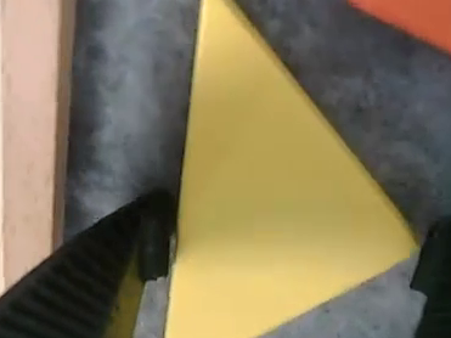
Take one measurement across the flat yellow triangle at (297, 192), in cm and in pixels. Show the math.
True size ≈ 4.3 cm
Endpoints: (182, 179), (393, 204)
Size in pixels = √((393 - 182)² + (204 - 179)²) = 212 px
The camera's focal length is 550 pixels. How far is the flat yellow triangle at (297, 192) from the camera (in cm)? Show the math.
Distance from the camera = focal length · true size / size in pixels = 550 · 4.3 / 212 = 11.2 cm
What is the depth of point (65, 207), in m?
0.12
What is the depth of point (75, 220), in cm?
12.0
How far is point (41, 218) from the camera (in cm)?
11.0
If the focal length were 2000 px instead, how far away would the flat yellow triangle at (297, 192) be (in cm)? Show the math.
Distance from the camera = focal length · true size / size in pixels = 2000 · 4.3 / 212 = 40.6 cm
